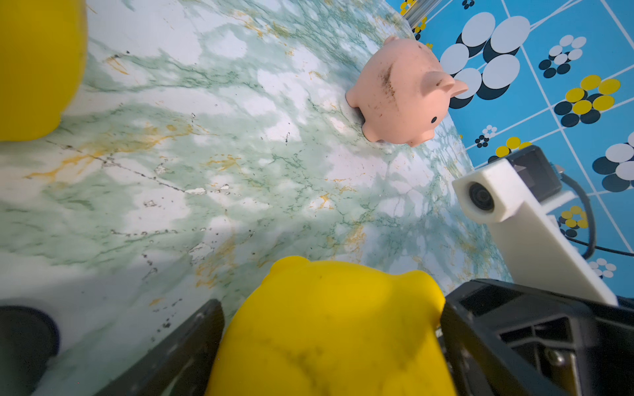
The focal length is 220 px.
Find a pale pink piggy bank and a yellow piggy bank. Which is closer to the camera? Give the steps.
Pale pink piggy bank: pixel (404, 89), depth ≈ 23.6 cm
Yellow piggy bank: pixel (333, 330), depth ≈ 7.4 cm
Compare the depths: 7.4 < 23.6
Closer: yellow piggy bank
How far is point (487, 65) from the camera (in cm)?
58.9
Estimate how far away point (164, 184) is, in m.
0.131
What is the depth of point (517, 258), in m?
0.145
